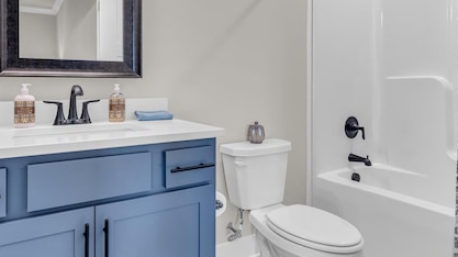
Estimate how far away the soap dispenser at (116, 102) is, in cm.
159.0
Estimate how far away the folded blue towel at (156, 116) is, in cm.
166.4
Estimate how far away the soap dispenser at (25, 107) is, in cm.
136.6
